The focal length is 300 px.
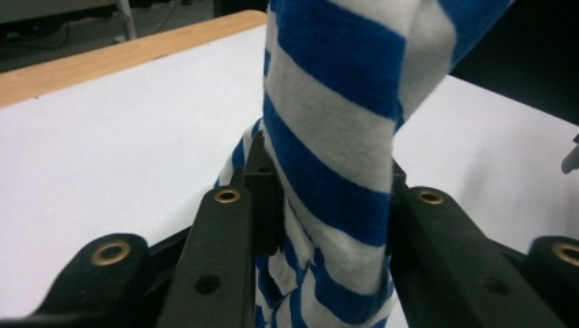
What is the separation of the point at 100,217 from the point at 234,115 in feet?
0.486

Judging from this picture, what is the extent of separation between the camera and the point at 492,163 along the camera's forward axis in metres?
0.292

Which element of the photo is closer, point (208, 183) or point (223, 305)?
point (223, 305)

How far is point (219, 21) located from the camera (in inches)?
19.94

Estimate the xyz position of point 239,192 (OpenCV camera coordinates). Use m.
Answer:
(-0.013, 0.007, 0.078)

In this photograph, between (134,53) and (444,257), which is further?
(134,53)

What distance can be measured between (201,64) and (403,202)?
0.337 metres

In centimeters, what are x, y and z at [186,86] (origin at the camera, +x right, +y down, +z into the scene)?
(-11.2, -8.4, 32.0)

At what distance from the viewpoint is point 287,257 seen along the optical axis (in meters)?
0.088

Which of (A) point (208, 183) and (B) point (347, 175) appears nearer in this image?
(B) point (347, 175)

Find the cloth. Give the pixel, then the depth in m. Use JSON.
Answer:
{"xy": [328, 157], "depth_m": 0.061}

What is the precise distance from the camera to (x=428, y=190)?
0.262ft

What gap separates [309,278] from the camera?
7.7cm

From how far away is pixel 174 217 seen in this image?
0.206 meters

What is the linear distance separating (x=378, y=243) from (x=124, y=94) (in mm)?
307

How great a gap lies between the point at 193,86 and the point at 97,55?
0.159 meters

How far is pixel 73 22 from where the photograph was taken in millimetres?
1816

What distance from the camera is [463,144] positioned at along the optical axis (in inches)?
12.16
